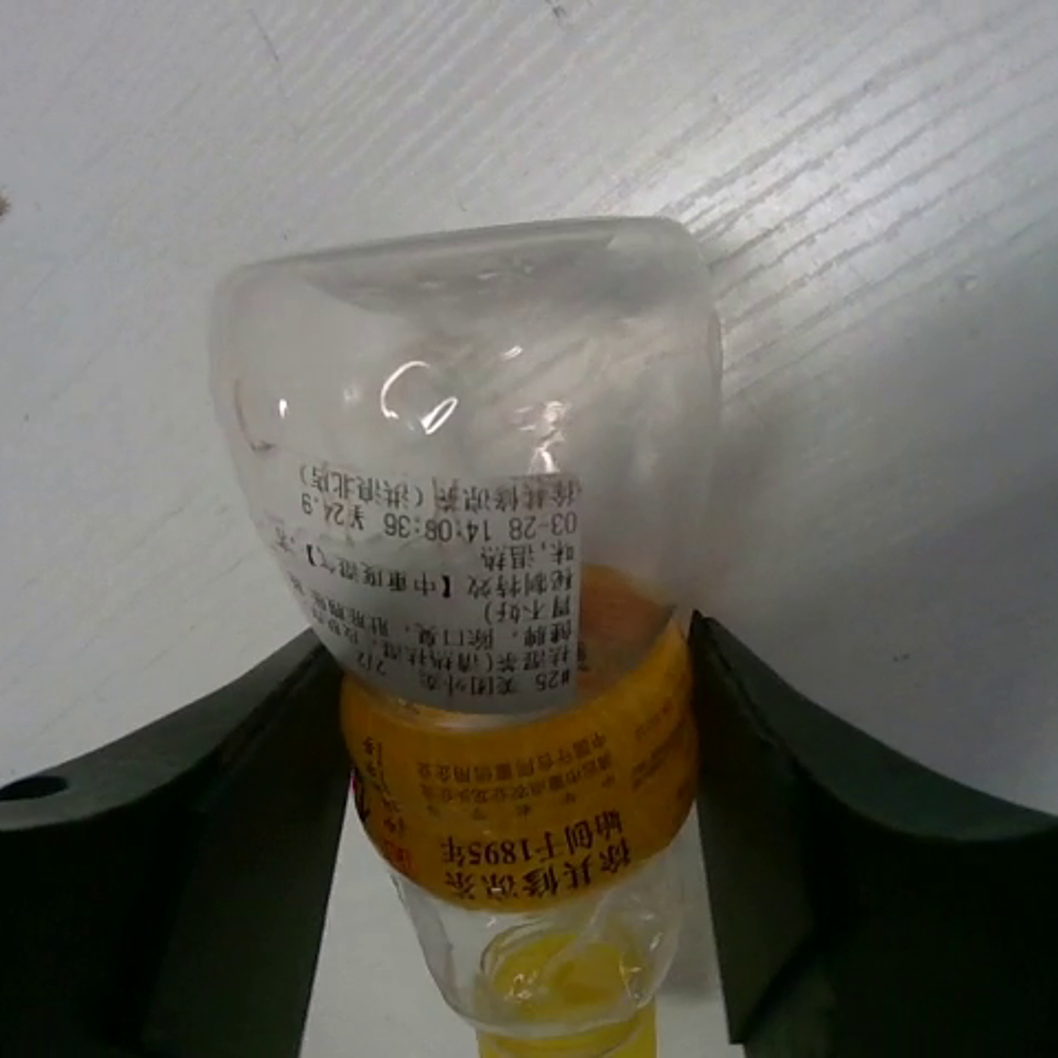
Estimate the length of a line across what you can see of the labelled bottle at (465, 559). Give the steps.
Physical span ~ 12.5 cm
Edges: (465, 234), (465, 1019)
Apparent span = 1019 - 234 = 785 px
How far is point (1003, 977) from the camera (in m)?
0.037
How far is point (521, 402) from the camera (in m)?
0.119
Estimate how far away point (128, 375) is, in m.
0.180
